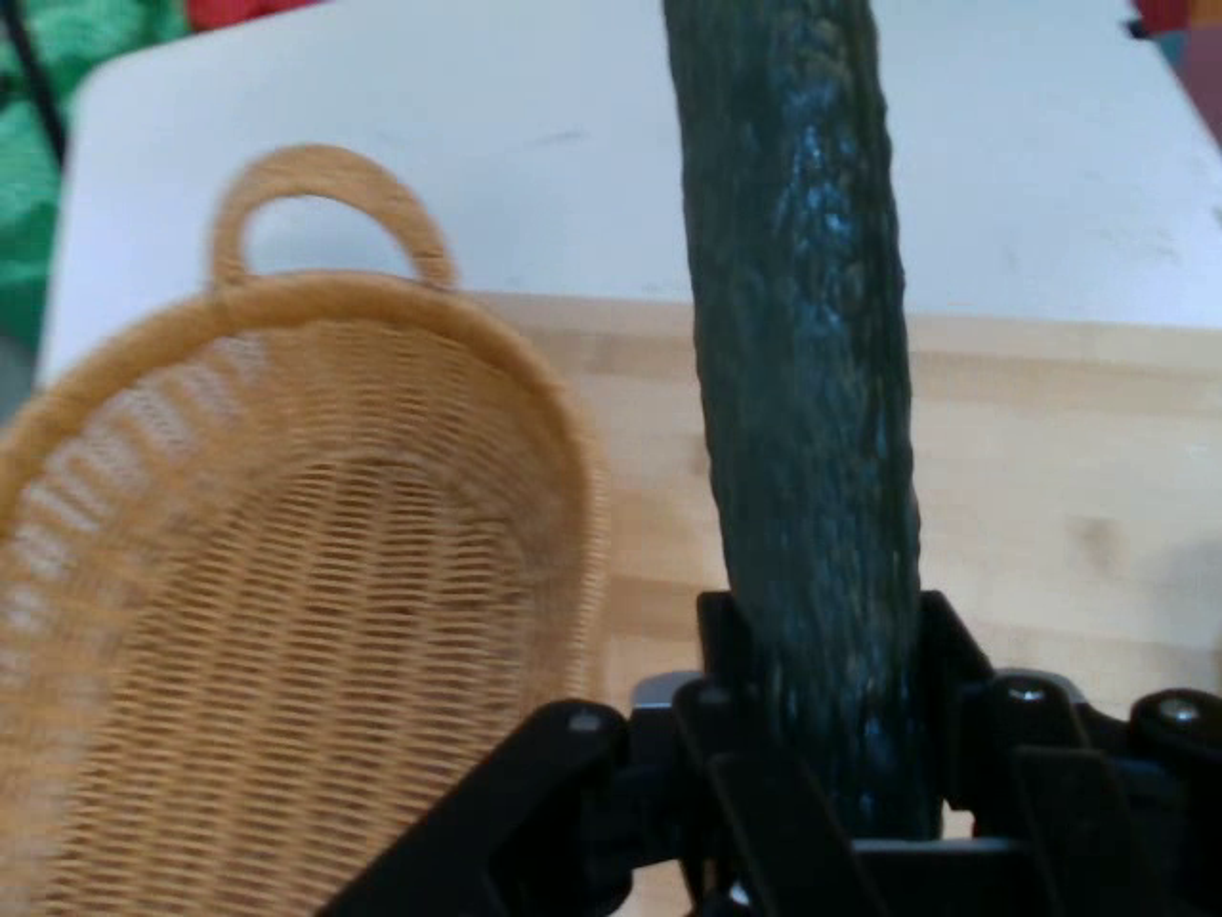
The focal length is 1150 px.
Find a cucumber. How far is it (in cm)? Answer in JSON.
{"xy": [804, 384], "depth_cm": 15.0}
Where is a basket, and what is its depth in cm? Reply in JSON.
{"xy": [270, 629], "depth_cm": 47.7}
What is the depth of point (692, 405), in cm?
48.6
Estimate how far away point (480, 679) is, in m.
0.443
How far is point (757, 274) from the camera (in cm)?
15.0
